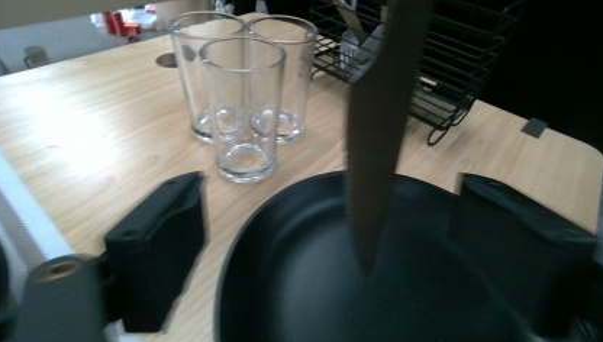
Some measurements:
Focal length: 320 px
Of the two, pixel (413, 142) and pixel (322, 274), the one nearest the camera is pixel (322, 274).
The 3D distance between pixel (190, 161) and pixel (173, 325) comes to 15.1 centimeters.
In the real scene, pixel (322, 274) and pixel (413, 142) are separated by 20.8 centimeters, point to point.
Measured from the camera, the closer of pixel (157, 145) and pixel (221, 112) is pixel (221, 112).
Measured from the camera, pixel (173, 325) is 19.4 centimeters away.
